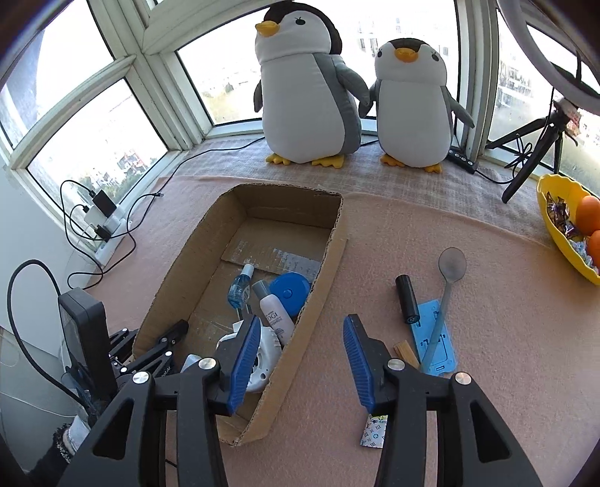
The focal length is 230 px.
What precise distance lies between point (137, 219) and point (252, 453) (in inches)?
21.15

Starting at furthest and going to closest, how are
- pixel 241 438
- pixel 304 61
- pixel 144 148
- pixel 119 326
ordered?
pixel 144 148 > pixel 119 326 > pixel 304 61 > pixel 241 438

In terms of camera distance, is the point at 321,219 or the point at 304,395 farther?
the point at 321,219

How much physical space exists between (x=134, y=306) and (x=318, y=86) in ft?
1.490

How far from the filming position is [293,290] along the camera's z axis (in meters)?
0.240

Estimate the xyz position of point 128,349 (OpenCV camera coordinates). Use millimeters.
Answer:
(-202, 104, 200)

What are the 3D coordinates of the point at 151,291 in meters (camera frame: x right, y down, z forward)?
(-0.244, 0.050, 0.320)

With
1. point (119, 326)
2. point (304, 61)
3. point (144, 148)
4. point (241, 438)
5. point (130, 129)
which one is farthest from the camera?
point (144, 148)

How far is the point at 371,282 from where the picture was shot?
9.64 inches

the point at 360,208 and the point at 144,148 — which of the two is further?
the point at 144,148

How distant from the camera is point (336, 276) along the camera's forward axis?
0.258m

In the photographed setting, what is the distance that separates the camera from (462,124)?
27.7 cm

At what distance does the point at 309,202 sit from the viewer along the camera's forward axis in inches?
10.52

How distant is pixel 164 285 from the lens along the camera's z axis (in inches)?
9.26

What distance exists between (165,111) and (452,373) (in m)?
0.799

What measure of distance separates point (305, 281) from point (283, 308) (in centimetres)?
3.9

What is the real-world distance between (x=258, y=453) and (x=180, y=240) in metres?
0.342

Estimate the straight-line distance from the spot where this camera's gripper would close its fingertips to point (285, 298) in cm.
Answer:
10.9

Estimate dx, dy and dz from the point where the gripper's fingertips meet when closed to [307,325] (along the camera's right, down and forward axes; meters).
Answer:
(0.005, 0.020, 0.069)

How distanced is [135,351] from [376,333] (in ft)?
0.870

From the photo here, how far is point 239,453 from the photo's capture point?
17.3 cm

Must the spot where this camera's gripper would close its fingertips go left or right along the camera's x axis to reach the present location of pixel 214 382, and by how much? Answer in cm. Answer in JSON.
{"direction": "left", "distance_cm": 3.2}

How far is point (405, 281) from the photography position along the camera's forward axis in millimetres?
217

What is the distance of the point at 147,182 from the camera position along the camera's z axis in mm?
520

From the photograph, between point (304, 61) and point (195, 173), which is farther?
point (195, 173)

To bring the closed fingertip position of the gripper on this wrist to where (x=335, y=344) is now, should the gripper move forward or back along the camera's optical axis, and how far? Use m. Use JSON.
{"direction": "forward", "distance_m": 0.090}

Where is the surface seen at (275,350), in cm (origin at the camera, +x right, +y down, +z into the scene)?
(-2.1, 7.3, 17.7)
